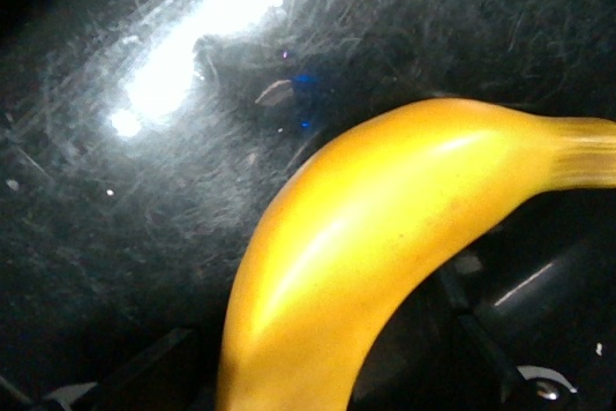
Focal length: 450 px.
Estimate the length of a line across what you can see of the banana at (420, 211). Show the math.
Physical size ≈ 9.7 cm
Opposite edges: (218, 379), (537, 115)
Apparent size = √((537 − 218)² + (379 − 115)²) = 414 px
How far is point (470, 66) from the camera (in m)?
0.123
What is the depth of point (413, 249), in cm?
9.6
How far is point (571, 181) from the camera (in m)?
0.108
